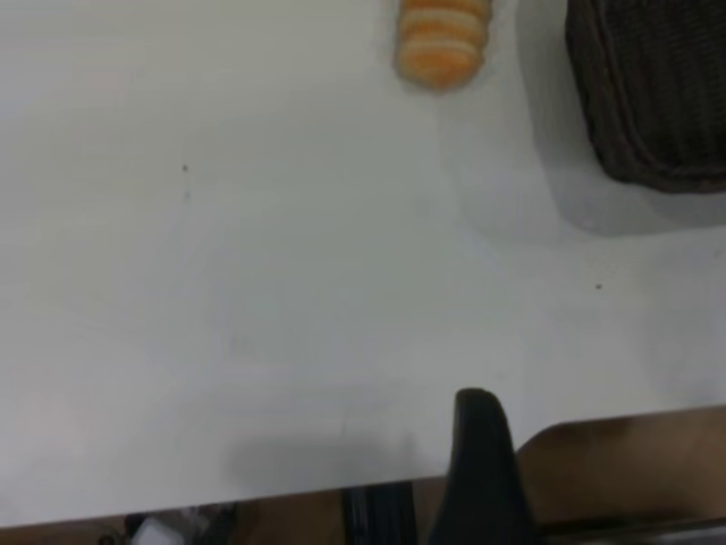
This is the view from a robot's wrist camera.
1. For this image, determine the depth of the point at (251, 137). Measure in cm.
50.1
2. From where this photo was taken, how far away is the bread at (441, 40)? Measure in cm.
47.2
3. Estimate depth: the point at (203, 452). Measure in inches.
18.0
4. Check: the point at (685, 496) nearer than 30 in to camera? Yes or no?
No
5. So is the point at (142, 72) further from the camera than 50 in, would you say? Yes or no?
No
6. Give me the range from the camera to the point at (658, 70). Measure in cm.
50.8
